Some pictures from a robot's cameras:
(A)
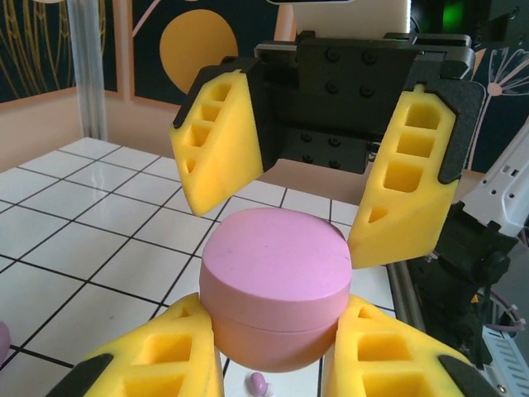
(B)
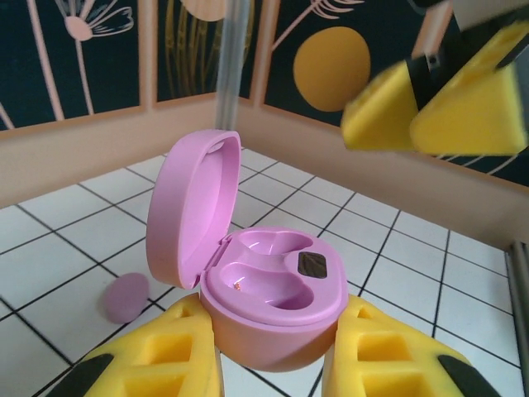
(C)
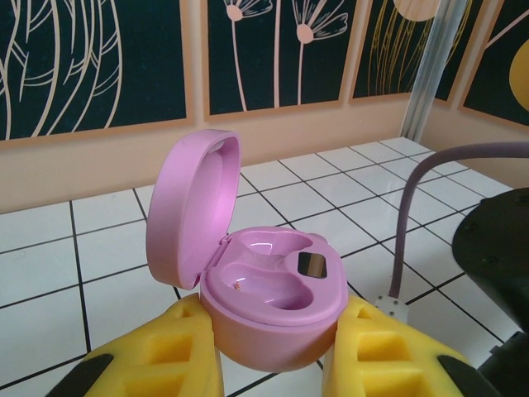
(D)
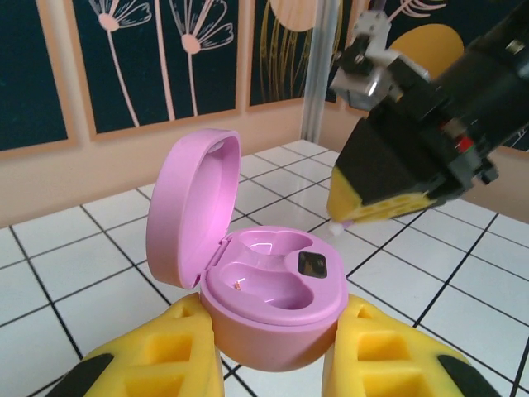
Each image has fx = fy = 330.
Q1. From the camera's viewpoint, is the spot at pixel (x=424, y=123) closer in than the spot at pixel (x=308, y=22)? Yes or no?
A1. yes

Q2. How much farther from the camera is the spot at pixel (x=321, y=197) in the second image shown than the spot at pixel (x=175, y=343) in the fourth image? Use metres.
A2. 0.613

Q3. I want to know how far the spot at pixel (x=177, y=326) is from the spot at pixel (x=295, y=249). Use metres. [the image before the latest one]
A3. 0.056

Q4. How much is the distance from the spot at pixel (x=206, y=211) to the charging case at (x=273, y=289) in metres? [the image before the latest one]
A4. 0.035

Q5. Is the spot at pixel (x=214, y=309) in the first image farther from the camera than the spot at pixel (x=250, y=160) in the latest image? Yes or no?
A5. no

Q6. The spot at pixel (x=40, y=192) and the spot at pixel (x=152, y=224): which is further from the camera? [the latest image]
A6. spot at pixel (x=40, y=192)

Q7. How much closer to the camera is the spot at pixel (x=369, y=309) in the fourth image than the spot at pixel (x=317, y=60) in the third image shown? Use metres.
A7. 0.570

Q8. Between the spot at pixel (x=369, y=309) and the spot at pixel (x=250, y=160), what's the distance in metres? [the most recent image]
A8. 0.701

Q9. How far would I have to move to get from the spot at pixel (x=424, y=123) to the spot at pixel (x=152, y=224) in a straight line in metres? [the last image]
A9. 0.162

